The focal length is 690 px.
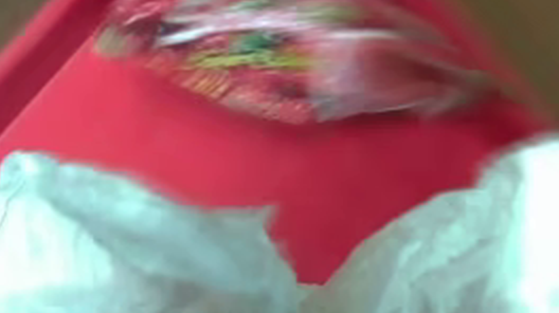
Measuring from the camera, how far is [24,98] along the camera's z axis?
203 millimetres

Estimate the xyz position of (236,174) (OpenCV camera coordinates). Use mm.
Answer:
(-14, 6, 230)

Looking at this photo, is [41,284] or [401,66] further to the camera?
[401,66]

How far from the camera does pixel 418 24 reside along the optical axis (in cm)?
23.2

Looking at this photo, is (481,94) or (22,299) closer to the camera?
(22,299)

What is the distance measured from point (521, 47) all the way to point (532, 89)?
1.8 centimetres

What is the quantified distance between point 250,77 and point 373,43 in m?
0.042

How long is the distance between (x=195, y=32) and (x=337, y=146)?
0.066 m

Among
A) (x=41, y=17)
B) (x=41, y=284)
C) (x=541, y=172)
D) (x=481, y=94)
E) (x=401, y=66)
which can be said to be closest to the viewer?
(x=41, y=284)

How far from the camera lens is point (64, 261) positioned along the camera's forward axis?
102mm

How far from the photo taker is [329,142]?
240mm

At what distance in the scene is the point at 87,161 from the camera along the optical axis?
0.214 m

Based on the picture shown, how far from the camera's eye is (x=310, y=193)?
0.240 metres

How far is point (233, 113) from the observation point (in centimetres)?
22.7

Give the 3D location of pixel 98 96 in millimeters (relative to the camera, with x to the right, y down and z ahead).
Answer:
(-55, -19, 212)

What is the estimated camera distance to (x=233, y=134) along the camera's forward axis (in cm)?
22.8

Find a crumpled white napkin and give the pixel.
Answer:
(469, 303)

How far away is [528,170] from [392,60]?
0.105 meters

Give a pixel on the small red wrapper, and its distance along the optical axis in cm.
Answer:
(280, 34), 21.0 cm
